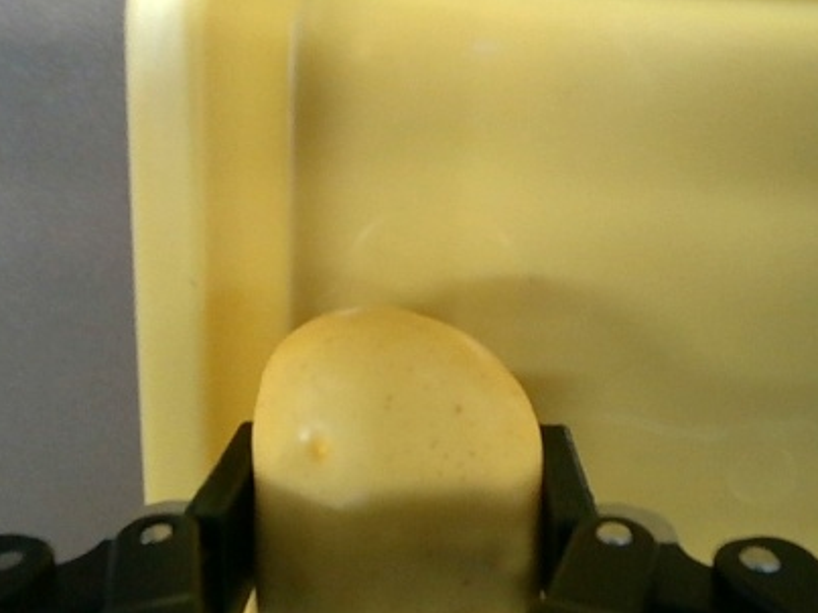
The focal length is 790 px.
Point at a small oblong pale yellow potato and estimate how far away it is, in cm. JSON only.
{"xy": [396, 435], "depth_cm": 13.1}
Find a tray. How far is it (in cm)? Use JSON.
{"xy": [713, 122], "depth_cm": 17.5}
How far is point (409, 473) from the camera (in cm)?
12.9
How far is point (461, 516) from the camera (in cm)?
12.9
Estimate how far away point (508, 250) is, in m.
0.19
